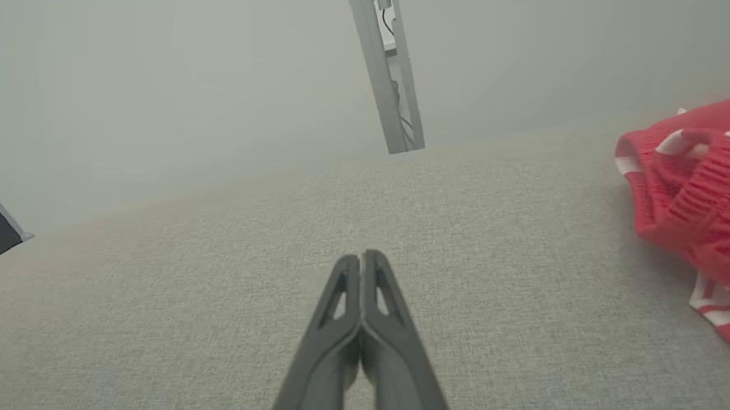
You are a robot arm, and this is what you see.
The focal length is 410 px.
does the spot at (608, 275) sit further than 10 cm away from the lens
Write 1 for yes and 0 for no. 1
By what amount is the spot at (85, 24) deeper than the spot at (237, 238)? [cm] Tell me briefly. 28.1 cm behind.
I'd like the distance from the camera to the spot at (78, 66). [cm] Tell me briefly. Close to 68.5 cm.
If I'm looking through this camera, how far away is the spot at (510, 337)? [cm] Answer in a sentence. That's 20.0 cm.
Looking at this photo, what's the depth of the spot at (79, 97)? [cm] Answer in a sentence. That's 71.9 cm.
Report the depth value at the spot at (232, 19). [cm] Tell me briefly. 62.0 cm or so.
